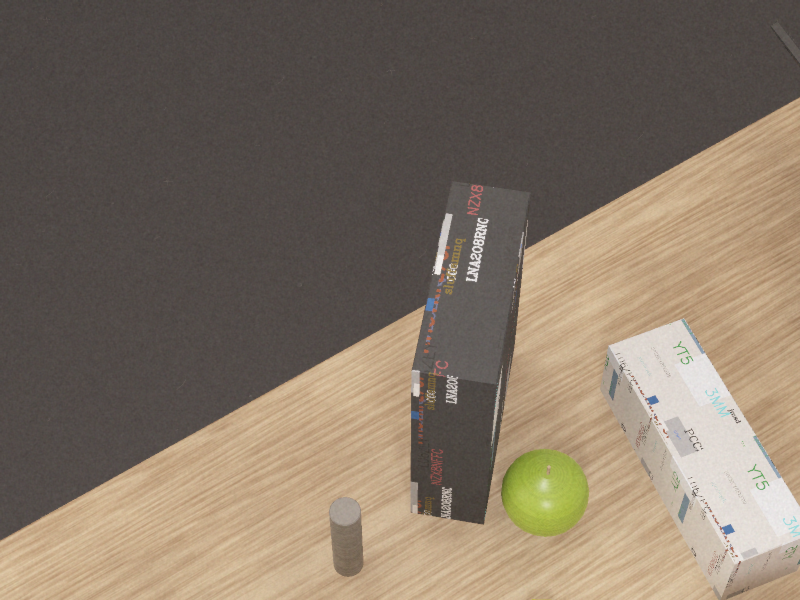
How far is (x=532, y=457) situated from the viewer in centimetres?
120.9

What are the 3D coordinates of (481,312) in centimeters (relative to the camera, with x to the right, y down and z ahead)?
(5.6, 0.9, 109.8)

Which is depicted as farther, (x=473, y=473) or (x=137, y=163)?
(x=137, y=163)

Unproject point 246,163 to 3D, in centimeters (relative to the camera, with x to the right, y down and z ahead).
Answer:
(-22.4, -20.0, 233.7)

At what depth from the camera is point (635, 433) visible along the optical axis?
1.26m

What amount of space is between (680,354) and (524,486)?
167 mm

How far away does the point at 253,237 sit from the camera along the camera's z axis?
2.26 m

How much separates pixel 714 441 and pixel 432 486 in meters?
0.21

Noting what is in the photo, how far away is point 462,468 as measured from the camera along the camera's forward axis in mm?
1171

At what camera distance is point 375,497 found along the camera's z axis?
4.114 feet

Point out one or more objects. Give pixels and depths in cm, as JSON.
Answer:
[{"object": "box", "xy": [703, 459], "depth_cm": 119.5}]

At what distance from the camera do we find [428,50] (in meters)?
2.46

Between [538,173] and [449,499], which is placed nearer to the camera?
[449,499]

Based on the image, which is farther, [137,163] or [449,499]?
[137,163]

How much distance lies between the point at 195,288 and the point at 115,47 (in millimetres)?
478

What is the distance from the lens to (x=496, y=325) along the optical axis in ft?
3.58

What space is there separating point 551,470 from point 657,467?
94 mm

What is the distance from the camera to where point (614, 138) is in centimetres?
236.2
